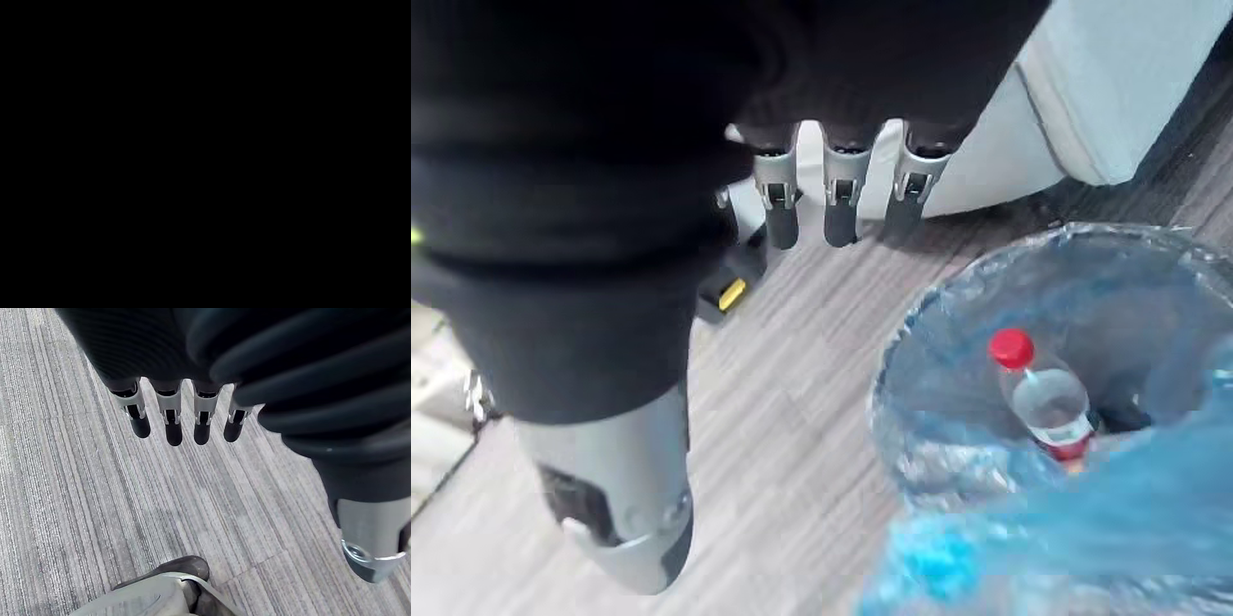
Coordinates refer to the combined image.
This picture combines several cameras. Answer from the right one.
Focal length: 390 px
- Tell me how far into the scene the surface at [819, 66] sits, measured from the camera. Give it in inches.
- 2.4 in
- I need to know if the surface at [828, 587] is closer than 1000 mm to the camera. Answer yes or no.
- yes
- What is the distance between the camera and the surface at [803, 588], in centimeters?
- 62.7 cm
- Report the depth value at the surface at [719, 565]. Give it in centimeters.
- 76.1 cm
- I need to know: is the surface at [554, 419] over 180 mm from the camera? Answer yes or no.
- no
